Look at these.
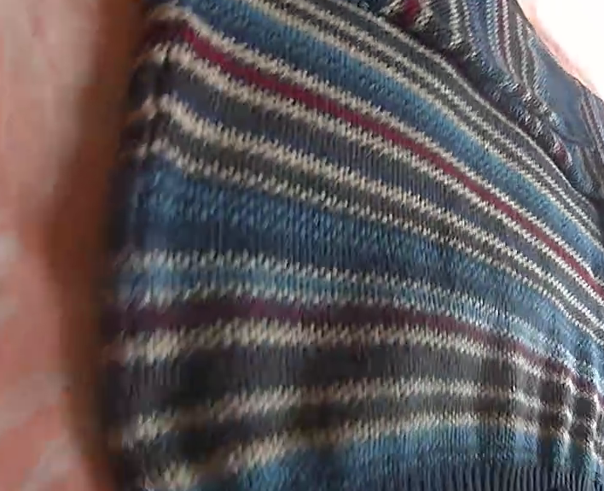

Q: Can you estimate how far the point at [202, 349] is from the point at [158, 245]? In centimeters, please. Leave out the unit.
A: 3.9
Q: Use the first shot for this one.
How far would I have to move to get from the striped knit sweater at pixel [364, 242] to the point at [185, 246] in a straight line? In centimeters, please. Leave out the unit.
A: 9.2
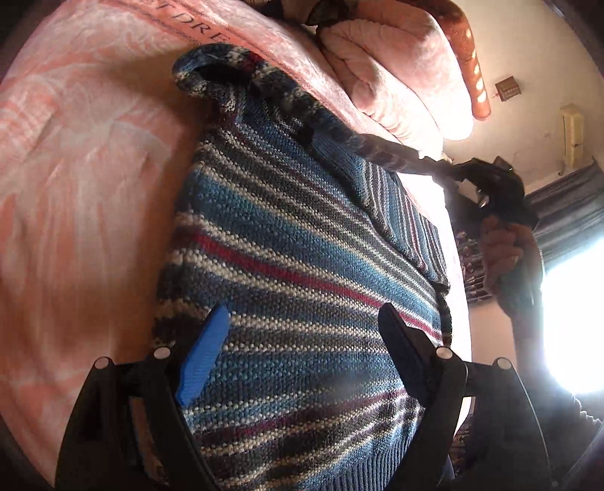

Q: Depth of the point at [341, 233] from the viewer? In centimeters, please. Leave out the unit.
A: 23.3
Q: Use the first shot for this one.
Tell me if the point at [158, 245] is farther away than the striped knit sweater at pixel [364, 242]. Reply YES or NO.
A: NO
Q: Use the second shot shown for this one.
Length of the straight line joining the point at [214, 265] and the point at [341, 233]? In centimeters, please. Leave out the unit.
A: 14.1
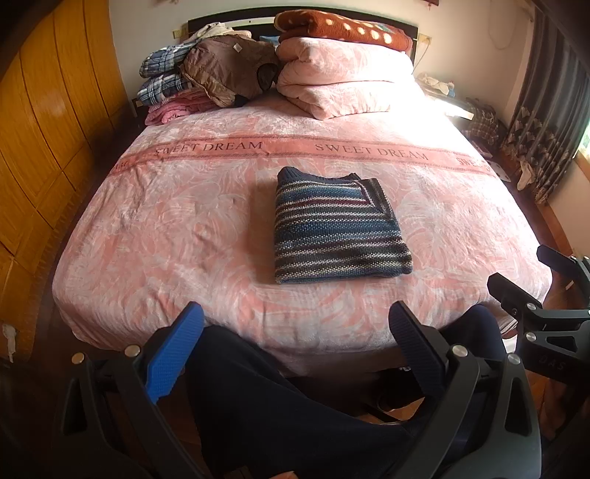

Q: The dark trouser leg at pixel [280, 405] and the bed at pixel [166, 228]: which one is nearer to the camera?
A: dark trouser leg
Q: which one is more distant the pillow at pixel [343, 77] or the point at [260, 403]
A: pillow at pixel [343, 77]
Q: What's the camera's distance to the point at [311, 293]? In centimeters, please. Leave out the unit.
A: 40.1
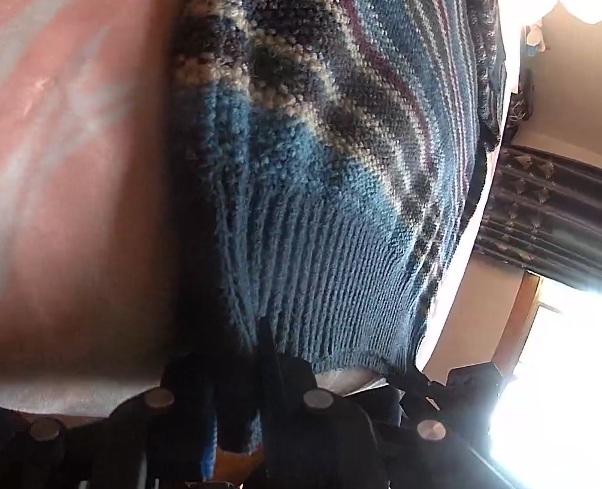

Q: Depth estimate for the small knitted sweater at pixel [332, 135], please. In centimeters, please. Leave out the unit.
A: 14.1
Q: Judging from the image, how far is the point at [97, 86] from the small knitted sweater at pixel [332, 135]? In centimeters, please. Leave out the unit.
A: 9.6
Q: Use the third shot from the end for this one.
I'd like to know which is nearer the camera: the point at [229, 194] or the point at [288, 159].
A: point at [229, 194]
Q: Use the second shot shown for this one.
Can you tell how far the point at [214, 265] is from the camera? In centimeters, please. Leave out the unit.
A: 12.7
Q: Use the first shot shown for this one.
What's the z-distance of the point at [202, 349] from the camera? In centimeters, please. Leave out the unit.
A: 17.6
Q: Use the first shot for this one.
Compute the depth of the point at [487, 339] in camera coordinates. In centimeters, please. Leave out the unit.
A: 28.2
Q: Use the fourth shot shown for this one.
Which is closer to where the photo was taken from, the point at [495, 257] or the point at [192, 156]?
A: point at [192, 156]
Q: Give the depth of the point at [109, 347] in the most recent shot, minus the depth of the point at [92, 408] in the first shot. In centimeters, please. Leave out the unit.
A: -6.4
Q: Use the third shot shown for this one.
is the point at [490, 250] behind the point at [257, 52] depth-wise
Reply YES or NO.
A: NO
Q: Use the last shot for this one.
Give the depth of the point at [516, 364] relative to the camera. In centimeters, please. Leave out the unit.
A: 224.9
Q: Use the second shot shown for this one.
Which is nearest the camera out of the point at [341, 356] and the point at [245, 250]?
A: point at [245, 250]
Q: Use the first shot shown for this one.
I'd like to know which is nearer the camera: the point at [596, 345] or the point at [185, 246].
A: point at [185, 246]
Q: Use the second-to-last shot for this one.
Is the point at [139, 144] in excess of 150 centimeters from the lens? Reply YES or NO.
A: NO
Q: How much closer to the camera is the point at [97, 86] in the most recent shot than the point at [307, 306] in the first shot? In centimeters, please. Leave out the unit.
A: 15.3
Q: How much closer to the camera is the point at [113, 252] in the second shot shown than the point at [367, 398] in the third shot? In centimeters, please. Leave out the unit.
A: 57.2
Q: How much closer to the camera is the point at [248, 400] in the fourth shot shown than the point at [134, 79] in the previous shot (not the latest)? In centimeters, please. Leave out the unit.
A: 124.4
